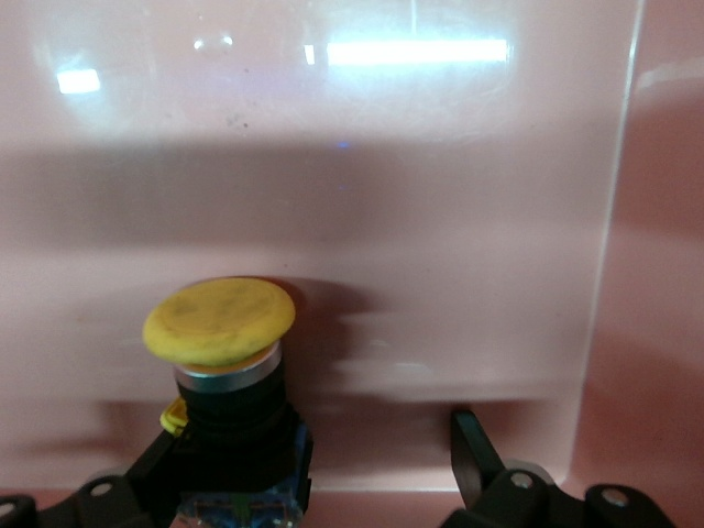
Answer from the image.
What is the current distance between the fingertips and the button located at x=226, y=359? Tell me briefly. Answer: Roughly 0.070 metres.
